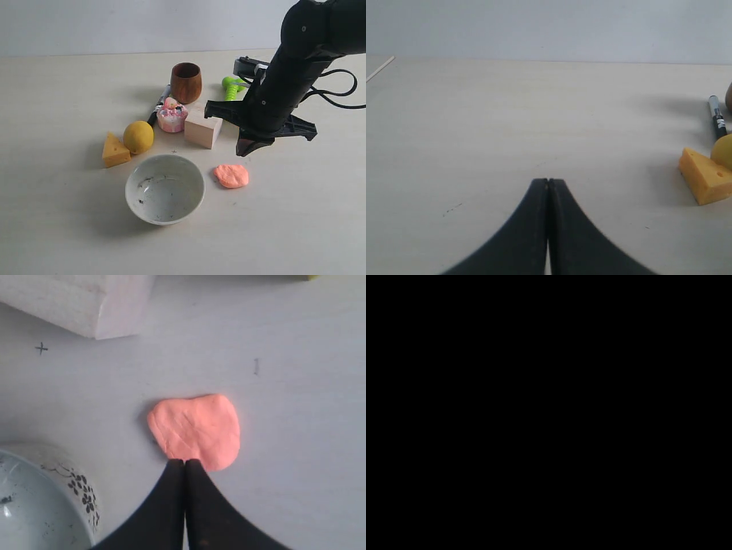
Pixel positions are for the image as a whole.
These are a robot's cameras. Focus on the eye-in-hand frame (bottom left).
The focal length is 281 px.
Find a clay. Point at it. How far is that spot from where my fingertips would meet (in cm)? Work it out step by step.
Where the fingertips would meet: at (185, 479), depth ~ 12.0 cm
Clay: at (195, 428), depth ~ 18.9 cm
Forward = object depth - fingertip depth = 18.9 - 12.0 = 6.9 cm
Right of the fingertips ~ 0.8 cm
Down from the fingertips ~ -1.5 cm
Distance = sqrt(forward**2 + right**2 + down**2) = sqrt(6.9**2 + 0.8**2 + (-1.5)**2) = 7.1 cm
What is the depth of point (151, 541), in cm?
6.3
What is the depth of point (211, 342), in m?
0.18
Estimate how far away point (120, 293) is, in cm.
14.0
